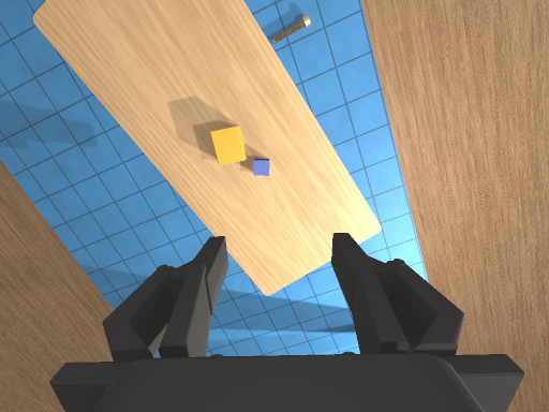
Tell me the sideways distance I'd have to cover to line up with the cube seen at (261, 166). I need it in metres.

0.024 meters left.

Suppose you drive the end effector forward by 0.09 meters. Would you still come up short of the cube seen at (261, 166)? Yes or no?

Yes.

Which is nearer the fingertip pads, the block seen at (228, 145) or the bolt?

The block.

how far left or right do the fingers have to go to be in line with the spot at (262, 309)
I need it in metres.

0.028 meters left.

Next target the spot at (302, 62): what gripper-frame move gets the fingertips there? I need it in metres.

0.036 meters right, 0.150 meters up, 0.248 meters forward.

